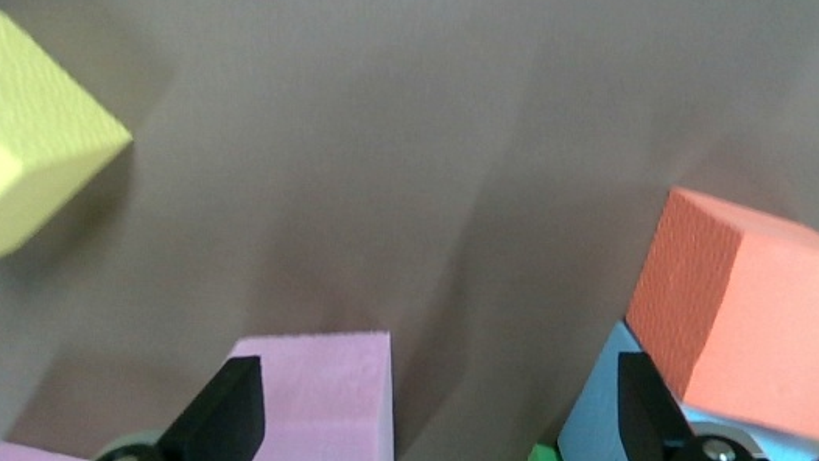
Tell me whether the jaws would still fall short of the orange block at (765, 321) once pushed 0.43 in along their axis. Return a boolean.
True
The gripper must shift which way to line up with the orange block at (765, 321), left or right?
right
